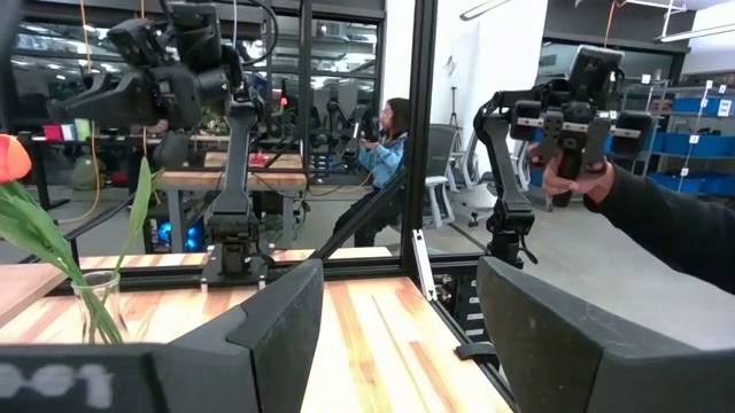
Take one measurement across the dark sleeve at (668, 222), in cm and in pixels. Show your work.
Actual size ≈ 9.4 cm
Opposite edges: (655, 255), (680, 194)
Size in pixels = √((680 − 655)² + (255 − 194)²) = 66 px
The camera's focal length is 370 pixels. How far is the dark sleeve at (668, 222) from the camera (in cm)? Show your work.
Depth = focal length × actual size / size in pixels = 370 × 9.4 / 66 = 52.7 cm
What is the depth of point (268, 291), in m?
0.08
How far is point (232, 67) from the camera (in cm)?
55.7
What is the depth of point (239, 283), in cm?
71.5
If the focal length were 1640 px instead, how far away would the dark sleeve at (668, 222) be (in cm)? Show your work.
Depth = focal length × actual size / size in pixels = 1640 × 9.4 / 66 = 233.6 cm
